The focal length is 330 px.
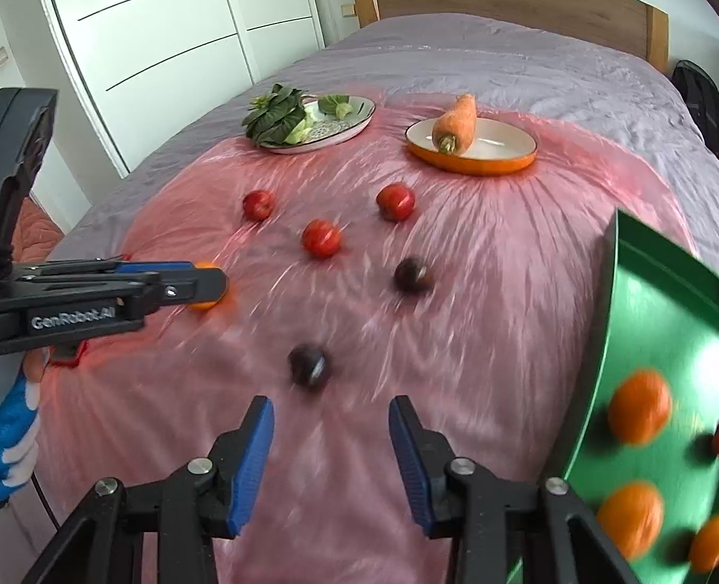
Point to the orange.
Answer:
[206,303]

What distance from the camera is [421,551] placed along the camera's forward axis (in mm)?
126

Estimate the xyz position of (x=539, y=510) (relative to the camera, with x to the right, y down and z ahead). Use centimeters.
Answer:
(4.7, 5.2, 5.9)

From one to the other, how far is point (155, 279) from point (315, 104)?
0.533m

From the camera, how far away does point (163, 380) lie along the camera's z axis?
211 millimetres

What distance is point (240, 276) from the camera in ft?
0.891

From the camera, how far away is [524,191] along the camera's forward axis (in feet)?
0.979

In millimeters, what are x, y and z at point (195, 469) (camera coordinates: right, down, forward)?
(-41, 45, 67)

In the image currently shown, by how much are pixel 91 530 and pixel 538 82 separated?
938 millimetres

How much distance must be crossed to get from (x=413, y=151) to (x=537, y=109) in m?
0.319

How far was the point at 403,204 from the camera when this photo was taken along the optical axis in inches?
11.11

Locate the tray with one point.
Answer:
(660,292)

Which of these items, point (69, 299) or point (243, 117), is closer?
point (69, 299)

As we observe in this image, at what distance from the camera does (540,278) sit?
0.224 meters

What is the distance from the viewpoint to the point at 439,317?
21.6 cm

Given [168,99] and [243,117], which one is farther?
[168,99]

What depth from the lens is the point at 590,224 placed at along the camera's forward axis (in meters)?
0.256

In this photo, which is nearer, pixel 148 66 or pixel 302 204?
pixel 302 204

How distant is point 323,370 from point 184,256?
8.10 inches
